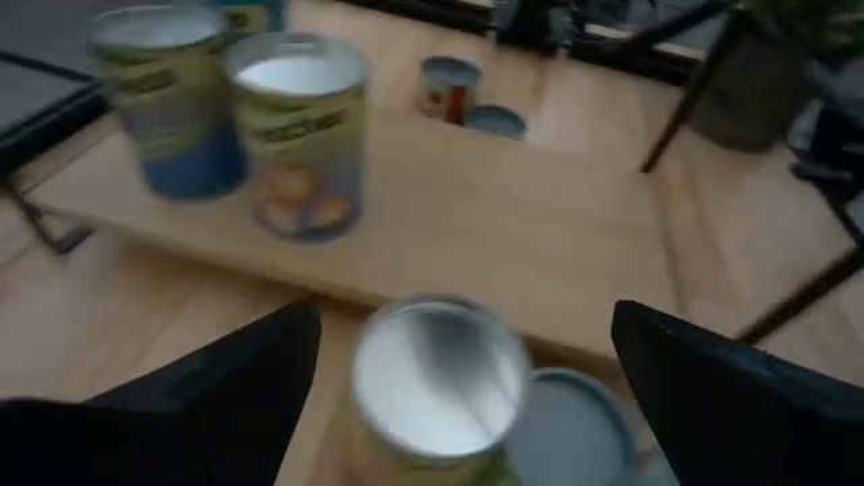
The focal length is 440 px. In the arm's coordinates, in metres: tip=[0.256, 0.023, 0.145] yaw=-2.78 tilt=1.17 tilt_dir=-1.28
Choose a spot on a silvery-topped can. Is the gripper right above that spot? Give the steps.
Silvery-topped can: at (435, 381)
Spot straight below the gripper: (434, 436)
Offset right in the image: about 0.000 m
Offset up in the image: about 0.020 m
Image right, in the arm's axes = (cos(yaw), sin(yaw)) = (cos(-2.78), sin(-2.78)) = (-0.935, -0.354)
Image up, in the arm's axes = (-sin(yaw), cos(yaw)) = (0.354, -0.935)
Move = offset right * image right + offset up * image up = 0.000 * (-0.935, -0.354) + 0.020 * (0.354, -0.935) = (0.007, -0.019) m
New position = tip + move = (0.256, 0.023) + (0.007, -0.019) = (0.263, 0.004) m
Distance to move = sqrt(0.007^2 + (-0.019)^2) = 0.02025 m
Lined up (within 0.02 m)? 0.02025 >= 0.02, so no
